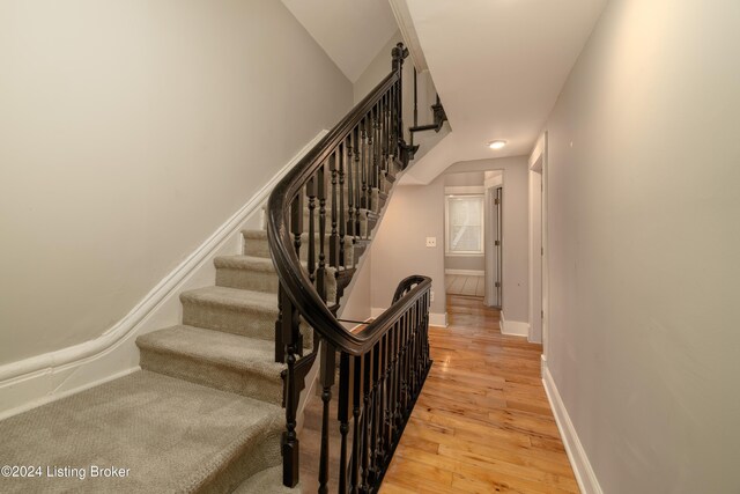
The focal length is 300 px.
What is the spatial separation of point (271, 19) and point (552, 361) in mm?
3566

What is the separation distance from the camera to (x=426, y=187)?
13.5ft

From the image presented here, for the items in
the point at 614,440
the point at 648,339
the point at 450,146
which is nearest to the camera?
the point at 648,339

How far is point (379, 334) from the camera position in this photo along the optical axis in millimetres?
1382

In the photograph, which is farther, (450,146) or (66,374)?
(450,146)

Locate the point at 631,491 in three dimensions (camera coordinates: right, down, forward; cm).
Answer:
(90, 84, 102)

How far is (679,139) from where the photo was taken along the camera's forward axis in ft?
2.61

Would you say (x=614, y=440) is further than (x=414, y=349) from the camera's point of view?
No

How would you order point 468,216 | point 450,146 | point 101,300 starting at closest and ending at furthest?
point 101,300
point 450,146
point 468,216

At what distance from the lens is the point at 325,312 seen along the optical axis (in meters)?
0.96

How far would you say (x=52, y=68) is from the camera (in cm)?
123

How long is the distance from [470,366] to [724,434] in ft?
7.84

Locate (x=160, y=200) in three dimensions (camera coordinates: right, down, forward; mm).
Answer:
(-1172, -258, 1666)

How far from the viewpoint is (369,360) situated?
4.32ft

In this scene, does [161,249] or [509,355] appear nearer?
[161,249]

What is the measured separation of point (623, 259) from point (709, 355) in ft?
1.69

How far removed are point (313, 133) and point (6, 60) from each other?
2179 millimetres

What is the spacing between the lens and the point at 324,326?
0.96 meters

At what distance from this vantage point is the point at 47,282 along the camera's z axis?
4.10 ft

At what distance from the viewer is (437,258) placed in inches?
160

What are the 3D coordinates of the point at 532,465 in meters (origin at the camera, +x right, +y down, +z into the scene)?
(0.90, 1.21, 1.65)

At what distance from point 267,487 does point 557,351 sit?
2.04 meters

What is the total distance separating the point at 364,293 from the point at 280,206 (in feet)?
11.4
